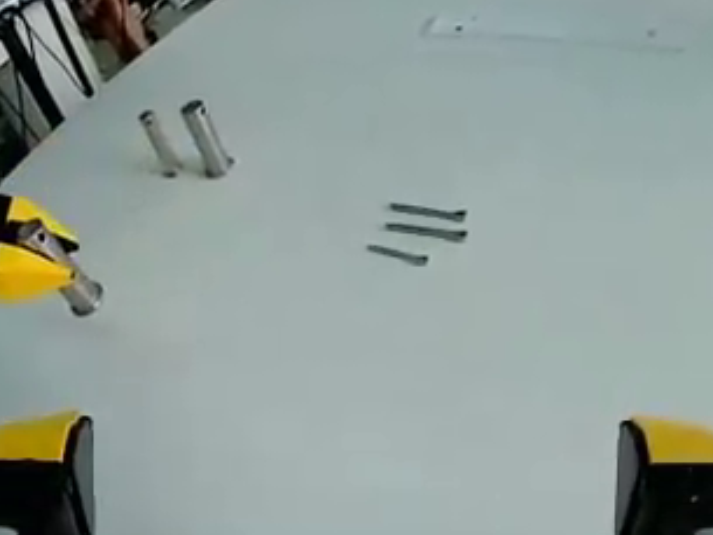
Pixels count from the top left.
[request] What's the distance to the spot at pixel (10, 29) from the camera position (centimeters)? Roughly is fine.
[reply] 63 cm
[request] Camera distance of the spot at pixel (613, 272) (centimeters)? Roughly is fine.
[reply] 26 cm
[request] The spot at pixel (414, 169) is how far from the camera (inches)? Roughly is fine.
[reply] 14 in
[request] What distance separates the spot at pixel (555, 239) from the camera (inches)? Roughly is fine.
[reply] 11 in
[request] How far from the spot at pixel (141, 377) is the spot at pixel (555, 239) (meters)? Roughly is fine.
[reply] 0.26 m
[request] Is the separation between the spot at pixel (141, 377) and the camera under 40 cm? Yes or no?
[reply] yes
